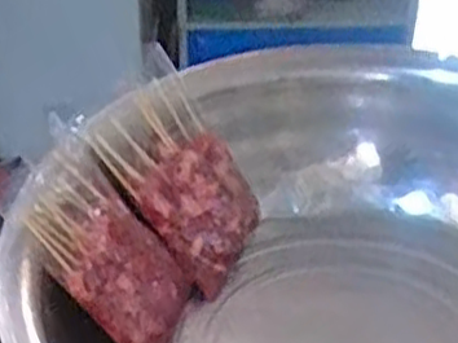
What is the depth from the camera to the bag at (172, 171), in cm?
86.0
